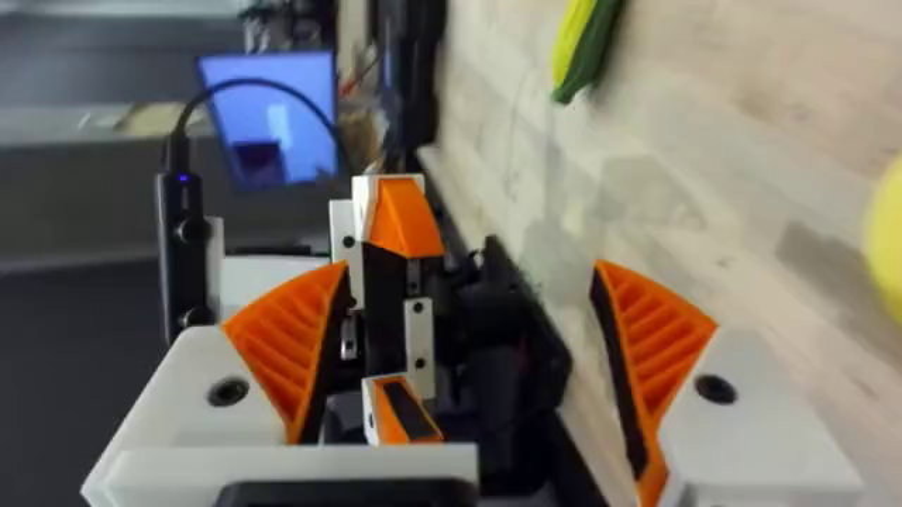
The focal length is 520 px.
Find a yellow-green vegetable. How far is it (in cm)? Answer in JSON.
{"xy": [581, 47], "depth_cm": 33.8}
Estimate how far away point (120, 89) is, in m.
3.257
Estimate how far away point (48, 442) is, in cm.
205.7
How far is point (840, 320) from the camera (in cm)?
22.0
